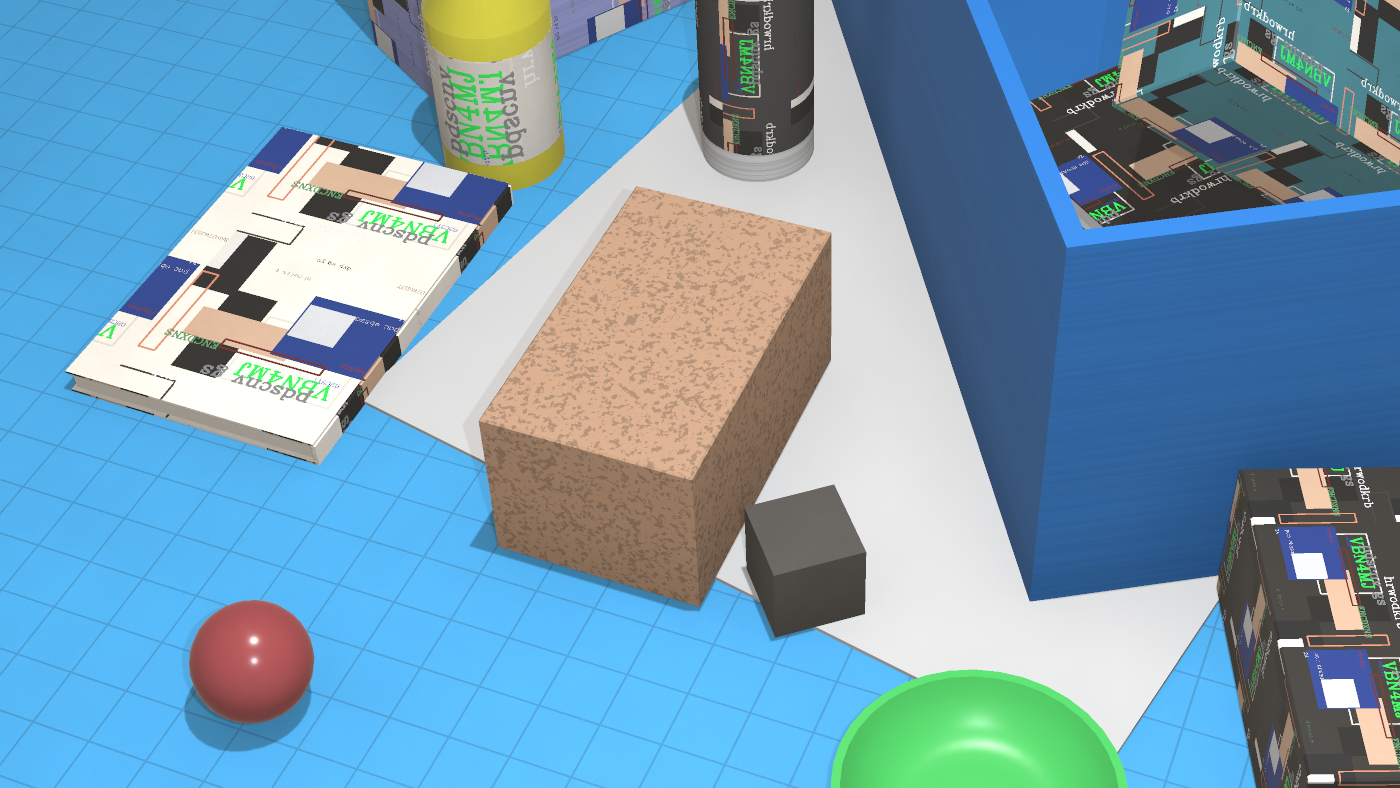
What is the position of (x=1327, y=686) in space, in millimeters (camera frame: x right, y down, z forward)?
(196, 91, 679)

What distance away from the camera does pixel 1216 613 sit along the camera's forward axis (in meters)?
0.785

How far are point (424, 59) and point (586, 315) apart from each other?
252 mm

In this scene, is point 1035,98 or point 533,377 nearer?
point 533,377

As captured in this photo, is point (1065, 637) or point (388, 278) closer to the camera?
point (1065, 637)

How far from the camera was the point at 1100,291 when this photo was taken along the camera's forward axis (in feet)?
2.249

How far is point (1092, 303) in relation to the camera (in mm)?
689

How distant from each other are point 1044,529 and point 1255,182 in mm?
173

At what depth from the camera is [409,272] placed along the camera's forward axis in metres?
0.917

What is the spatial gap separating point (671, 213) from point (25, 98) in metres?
0.369

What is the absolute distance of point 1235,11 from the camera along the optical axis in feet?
2.500

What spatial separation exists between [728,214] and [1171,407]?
201 millimetres

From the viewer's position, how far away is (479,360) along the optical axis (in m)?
0.891

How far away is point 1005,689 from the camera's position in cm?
74.1

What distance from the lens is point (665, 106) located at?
3.314 feet

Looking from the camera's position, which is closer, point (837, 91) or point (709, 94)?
point (709, 94)

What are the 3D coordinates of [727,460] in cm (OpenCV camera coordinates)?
(1.0, 2.4, 78.0)
